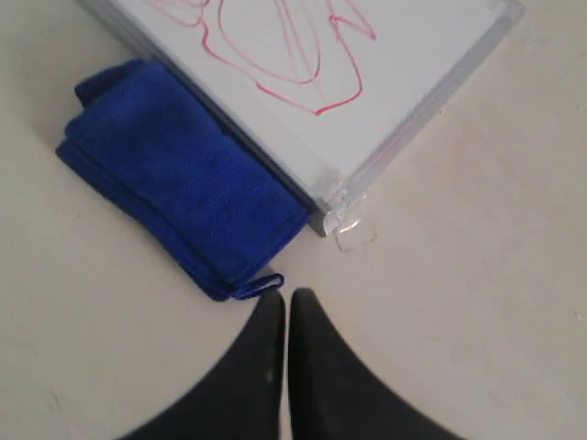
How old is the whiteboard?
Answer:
Can't tell from the photo.
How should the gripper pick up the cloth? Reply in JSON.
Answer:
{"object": "cloth", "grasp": "pinch a folded edge", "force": "gentle", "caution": "avoid catching the board beside it"}
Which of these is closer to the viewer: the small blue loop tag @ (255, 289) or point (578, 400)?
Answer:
The small blue loop tag @ (255, 289)
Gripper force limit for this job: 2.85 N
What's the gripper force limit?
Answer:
2.85 N
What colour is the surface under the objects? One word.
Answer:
Beige
